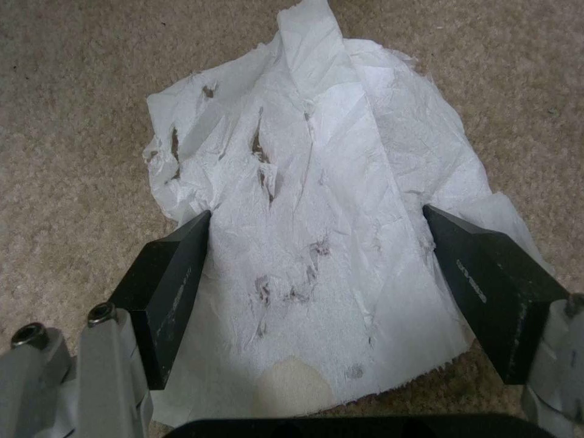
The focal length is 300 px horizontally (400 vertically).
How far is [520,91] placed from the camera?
140 mm

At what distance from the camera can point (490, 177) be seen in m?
0.129

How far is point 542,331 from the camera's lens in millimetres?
79

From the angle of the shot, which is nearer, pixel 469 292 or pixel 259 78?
pixel 469 292

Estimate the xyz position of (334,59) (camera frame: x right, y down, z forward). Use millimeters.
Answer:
(18, -51, 126)

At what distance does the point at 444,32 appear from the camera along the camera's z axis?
0.152 m

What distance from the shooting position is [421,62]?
0.147 m

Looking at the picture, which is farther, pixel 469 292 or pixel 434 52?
pixel 434 52

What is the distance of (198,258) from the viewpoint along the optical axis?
4.48 inches

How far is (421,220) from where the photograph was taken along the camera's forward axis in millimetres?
119

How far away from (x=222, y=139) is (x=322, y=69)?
0.049 metres

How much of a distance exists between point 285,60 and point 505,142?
0.104 meters

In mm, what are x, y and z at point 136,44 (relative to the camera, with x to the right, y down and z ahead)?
(-83, -70, 156)

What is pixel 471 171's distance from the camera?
4.78 inches

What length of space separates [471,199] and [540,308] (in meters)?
0.049

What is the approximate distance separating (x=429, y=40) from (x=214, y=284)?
13.9cm
